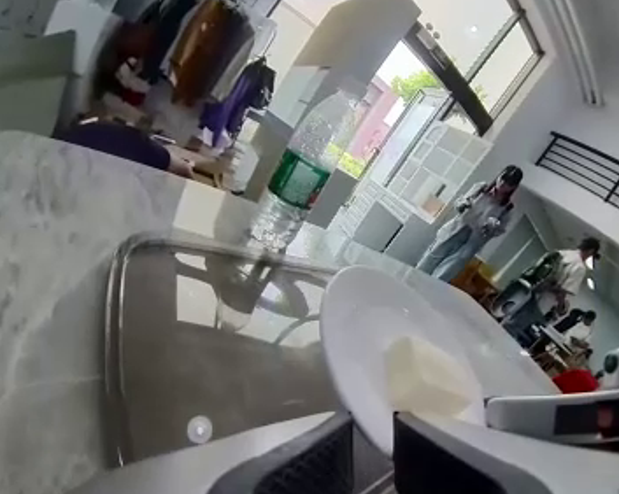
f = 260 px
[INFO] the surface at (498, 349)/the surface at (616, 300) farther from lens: the surface at (616, 300)
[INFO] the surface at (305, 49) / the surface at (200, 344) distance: 2.5 meters
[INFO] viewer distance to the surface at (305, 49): 2.0 meters
